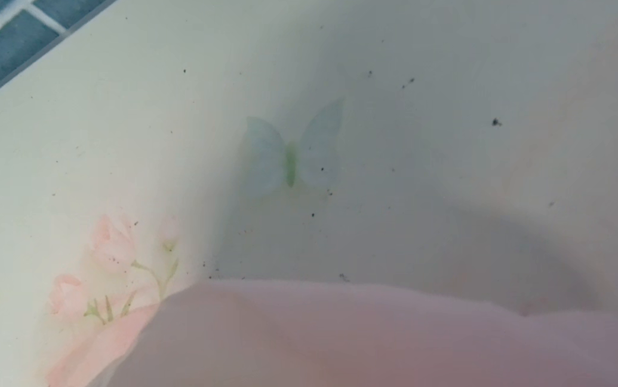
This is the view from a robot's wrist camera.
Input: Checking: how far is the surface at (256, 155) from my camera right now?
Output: 16.8 centimeters from the camera.
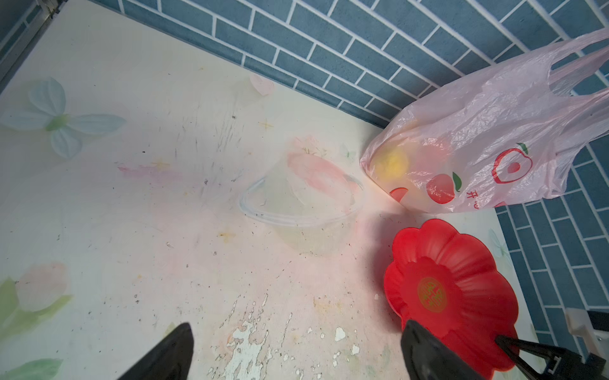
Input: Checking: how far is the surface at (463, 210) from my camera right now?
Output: 42.4 centimeters from the camera.
